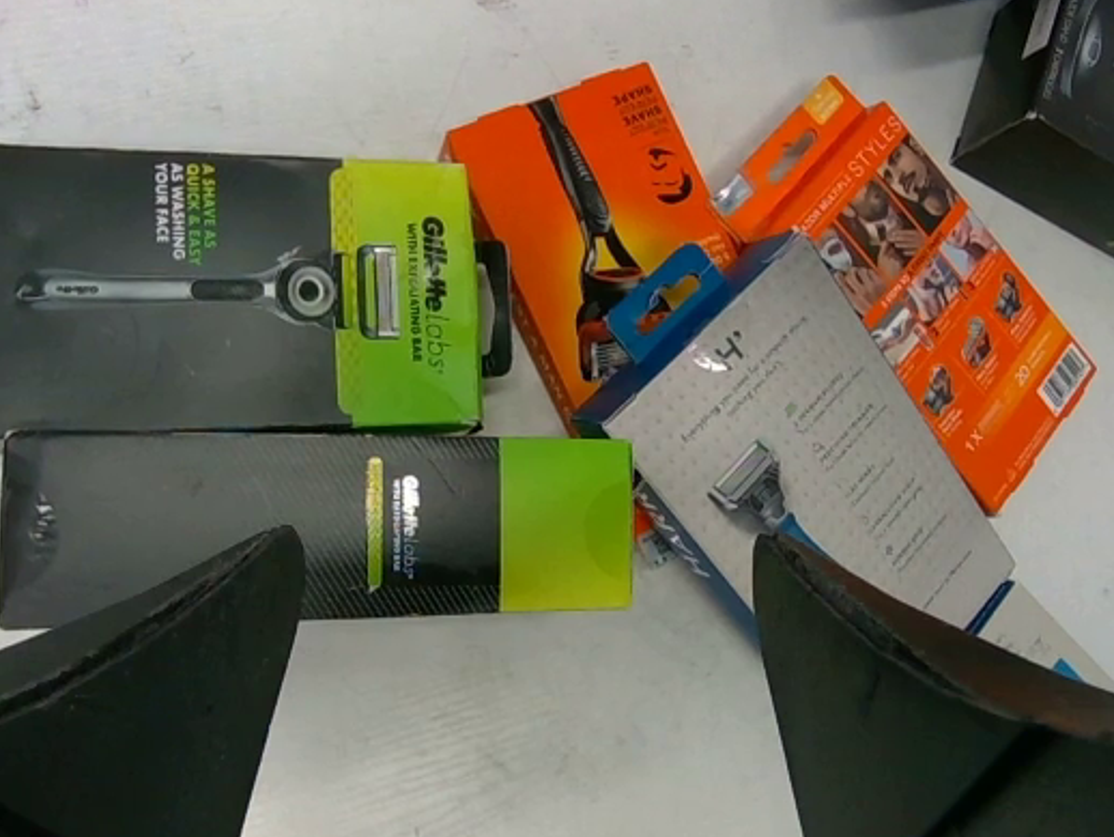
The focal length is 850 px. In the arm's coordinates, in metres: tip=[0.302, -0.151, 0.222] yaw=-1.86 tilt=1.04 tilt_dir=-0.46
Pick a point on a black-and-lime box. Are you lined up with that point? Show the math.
Black-and-lime box: at (87, 289)
Where the gripper would land if lowered vertically: (449, 549)
Offset right in the picture ≈ -0.116 m
Offset up in the picture ≈ 0.083 m
Picture right, in the arm's axes = (cos(yaw), sin(yaw)) = (cos(-1.86), sin(-1.86)) = (-0.285, -0.958)
Picture up, in the arm's axes = (-sin(yaw), cos(yaw)) = (0.958, -0.285)
Move = offset right · picture right + offset up · picture up = -0.116 · (-0.285, -0.958) + 0.083 · (0.958, -0.285) = (0.113, 0.087) m
Goal = tip + move = (0.302, -0.151) + (0.113, 0.087) = (0.415, -0.064) m
Length of the move = √(0.113² + 0.087²) = 0.143 m
Lined up (within 0.02 m)? 0.143 ≥ 0.02, so no
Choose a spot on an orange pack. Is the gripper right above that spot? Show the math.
Orange pack: at (990, 364)
Where the gripper would land if lowered vertically: (449, 549)
Offset right in the picture ≈ 0.259 m
Offset up in the picture ≈ 0.089 m
Picture right, in the arm's axes = (cos(yaw), sin(yaw)) = (cos(-1.86), sin(-1.86)) = (-0.285, -0.958)
Picture up, in the arm's axes = (-sin(yaw), cos(yaw)) = (0.958, -0.285)
Move = offset right · picture right + offset up · picture up = 0.259 · (-0.285, -0.958) + 0.089 · (0.958, -0.285) = (0.011, -0.273) m
Goal = tip + move = (0.302, -0.151) + (0.011, -0.273) = (0.313, -0.424) m
Length of the move = √(0.011² + (-0.273)²) = 0.273 m
Lined up (within 0.02 m)? 0.273 ≥ 0.02, so no
